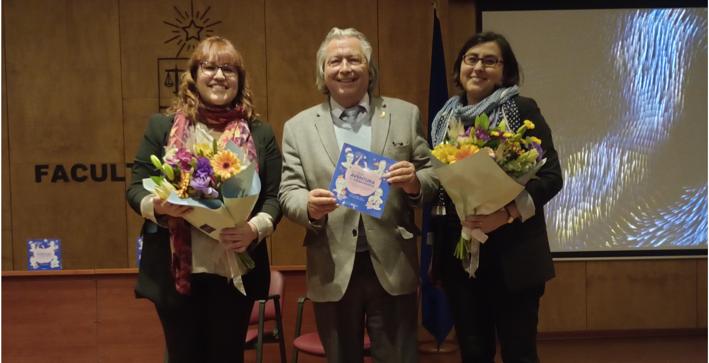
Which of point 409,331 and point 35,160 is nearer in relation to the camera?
point 409,331

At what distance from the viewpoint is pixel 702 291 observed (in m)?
4.21

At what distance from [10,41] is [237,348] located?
3.52m

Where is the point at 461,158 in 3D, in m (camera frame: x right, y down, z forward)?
(0.36, -0.08, 1.74)

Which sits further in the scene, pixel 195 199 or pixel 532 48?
pixel 532 48

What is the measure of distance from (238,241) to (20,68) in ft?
10.8

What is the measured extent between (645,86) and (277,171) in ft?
11.0

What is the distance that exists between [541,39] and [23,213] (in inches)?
167

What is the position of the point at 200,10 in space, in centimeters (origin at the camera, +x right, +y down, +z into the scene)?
(-120, -133, 405)

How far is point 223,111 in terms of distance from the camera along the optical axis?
6.34ft

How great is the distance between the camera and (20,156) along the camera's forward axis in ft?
13.2

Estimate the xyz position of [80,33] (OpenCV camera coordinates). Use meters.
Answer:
(-2.11, -1.14, 4.02)

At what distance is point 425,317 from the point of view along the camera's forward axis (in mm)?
3746

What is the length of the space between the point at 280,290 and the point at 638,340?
9.56ft

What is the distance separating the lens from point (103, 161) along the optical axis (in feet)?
13.3

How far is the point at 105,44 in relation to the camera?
13.2 feet

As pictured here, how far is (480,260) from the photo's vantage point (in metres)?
1.92

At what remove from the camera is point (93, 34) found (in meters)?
4.02

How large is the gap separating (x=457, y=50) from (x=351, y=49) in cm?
239

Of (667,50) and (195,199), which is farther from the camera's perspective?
(667,50)

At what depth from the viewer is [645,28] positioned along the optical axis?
13.3ft
